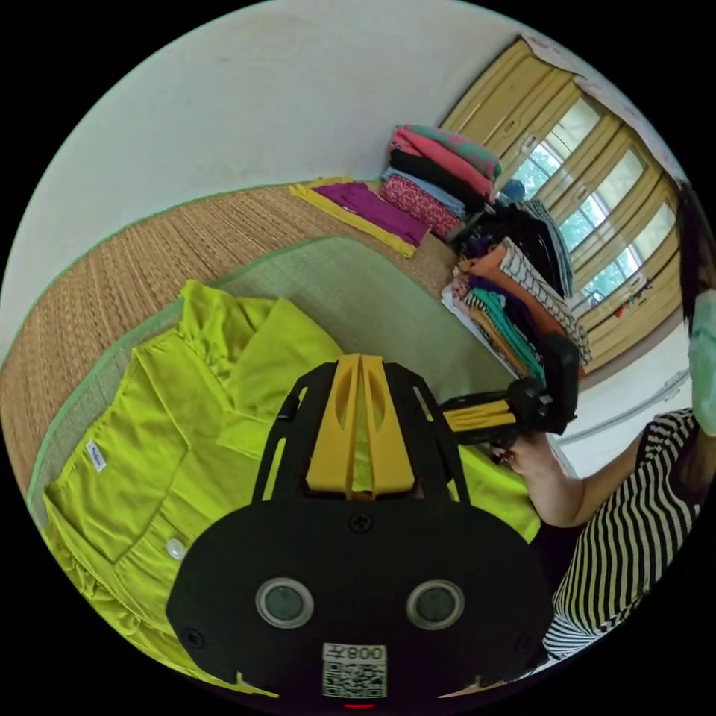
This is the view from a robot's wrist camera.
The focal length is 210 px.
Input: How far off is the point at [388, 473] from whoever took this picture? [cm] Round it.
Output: 7
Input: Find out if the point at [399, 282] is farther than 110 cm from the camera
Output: No
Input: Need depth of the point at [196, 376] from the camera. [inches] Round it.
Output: 8
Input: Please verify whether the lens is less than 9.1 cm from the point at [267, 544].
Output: Yes
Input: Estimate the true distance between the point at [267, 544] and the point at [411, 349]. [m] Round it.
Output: 0.37
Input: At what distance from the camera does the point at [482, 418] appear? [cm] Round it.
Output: 24
